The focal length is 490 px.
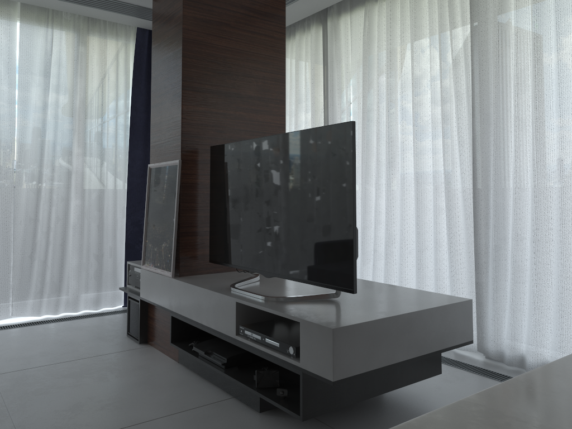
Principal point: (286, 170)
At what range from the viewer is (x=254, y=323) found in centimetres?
232

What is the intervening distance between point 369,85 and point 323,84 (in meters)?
0.55

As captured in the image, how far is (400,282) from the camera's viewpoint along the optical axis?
3.49 metres

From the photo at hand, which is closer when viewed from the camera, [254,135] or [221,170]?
[221,170]

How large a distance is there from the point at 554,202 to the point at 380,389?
140 centimetres

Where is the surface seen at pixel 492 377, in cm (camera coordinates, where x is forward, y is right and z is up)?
(268, 112, -113)

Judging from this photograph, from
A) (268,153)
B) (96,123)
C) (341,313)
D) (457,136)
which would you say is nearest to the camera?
(341,313)

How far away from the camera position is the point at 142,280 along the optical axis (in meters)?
3.28

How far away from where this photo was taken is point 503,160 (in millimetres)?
2887

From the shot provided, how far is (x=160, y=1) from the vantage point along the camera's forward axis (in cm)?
334

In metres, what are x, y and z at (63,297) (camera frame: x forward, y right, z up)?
(4.13, -1.86, -1.06)

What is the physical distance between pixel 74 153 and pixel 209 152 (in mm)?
1715

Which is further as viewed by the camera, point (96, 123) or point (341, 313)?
point (96, 123)

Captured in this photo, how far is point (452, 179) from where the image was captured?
3.19 metres

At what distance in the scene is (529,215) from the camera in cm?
280

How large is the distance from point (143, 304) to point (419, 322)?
1.98m

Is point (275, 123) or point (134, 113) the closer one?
point (275, 123)

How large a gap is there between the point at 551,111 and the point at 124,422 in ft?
8.67

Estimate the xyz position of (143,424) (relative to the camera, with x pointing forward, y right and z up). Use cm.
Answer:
(213, -61, -109)

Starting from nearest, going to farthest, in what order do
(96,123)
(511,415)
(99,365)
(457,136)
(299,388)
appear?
(511,415)
(299,388)
(99,365)
(457,136)
(96,123)

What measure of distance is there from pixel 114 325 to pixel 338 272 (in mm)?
2437

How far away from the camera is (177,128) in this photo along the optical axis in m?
3.05

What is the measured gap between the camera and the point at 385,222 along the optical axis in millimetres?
3597
